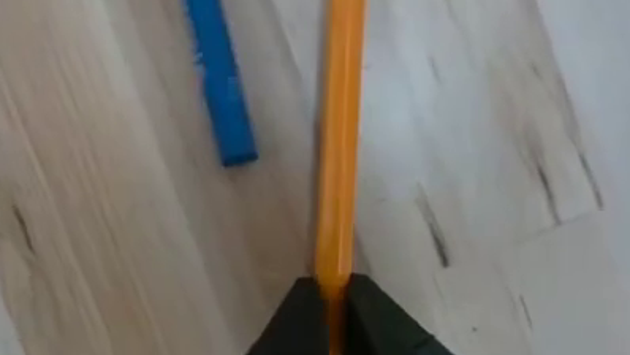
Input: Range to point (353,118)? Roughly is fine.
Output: Maybe 9 cm.
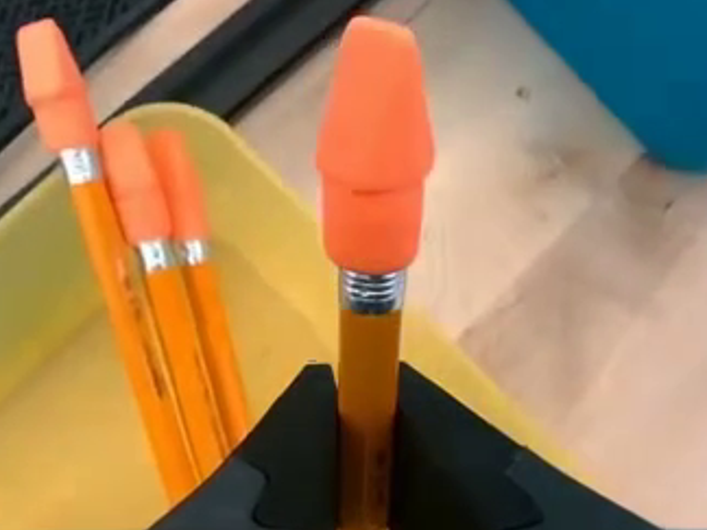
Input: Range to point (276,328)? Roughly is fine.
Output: Maybe 20 cm.
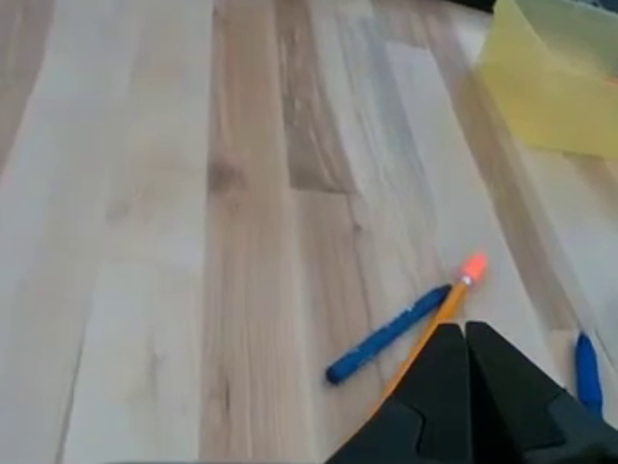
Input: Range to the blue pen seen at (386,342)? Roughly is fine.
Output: Maybe 26 cm.
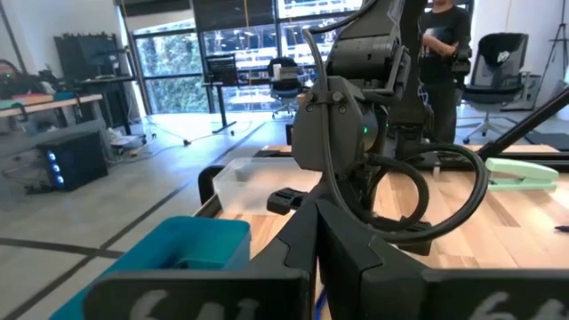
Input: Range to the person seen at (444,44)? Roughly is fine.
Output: Maybe 164 cm.
